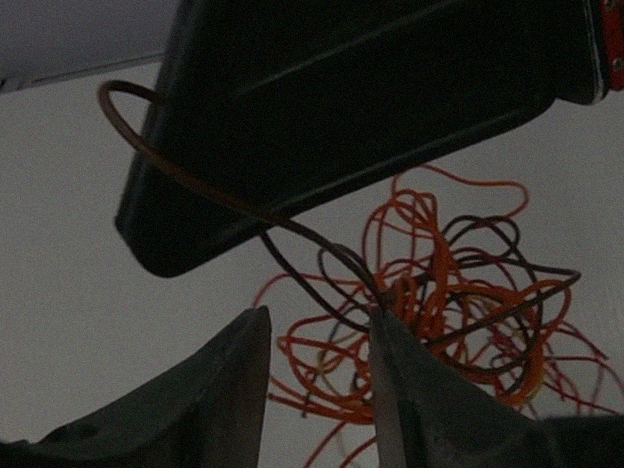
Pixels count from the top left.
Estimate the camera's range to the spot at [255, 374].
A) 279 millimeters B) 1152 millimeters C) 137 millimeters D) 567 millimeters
C

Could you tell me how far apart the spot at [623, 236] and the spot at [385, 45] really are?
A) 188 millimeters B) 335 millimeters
B

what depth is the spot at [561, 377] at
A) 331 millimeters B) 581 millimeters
A

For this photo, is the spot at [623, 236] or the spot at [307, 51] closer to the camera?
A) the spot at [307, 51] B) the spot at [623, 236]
A

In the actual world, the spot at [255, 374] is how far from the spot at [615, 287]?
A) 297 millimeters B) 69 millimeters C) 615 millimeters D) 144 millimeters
A

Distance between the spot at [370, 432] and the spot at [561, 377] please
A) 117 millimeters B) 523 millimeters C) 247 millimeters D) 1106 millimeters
A

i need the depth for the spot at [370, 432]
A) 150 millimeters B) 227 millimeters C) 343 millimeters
C

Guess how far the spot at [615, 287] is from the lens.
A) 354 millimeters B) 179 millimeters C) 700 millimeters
A

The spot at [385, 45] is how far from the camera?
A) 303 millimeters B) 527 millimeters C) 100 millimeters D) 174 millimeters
C

